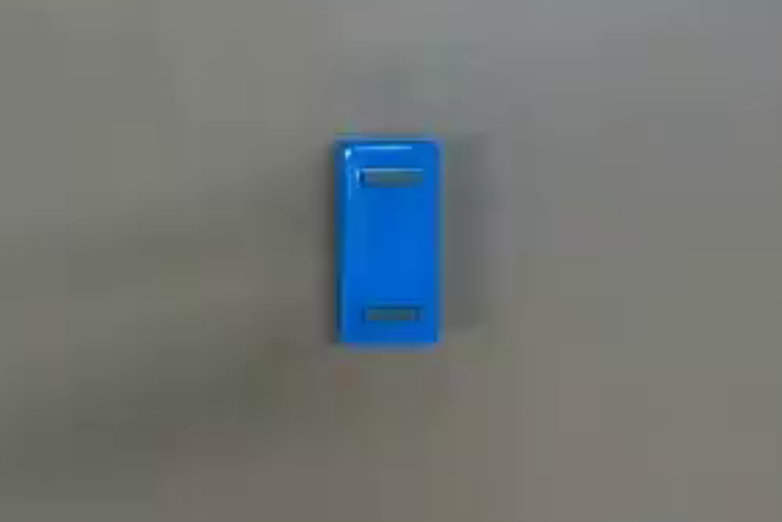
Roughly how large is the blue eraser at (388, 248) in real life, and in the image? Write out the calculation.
True size ~ 10.6 cm
Opposite edges: (388, 142), (388, 343)
Apparent size = 343 - 142 = 201 px
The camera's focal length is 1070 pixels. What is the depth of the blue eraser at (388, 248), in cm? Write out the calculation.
Distance from the camera = focal length * true size / apparent size = 1070 * 10.6 / 201 = 56.4 cm
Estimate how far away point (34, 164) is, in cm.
58.7
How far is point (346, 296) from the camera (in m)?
0.557
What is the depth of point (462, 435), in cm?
60.0
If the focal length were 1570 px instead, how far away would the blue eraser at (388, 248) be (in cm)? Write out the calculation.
Distance from the camera = focal length * true size / apparent size = 1570 * 10.6 / 201 = 82.8 cm
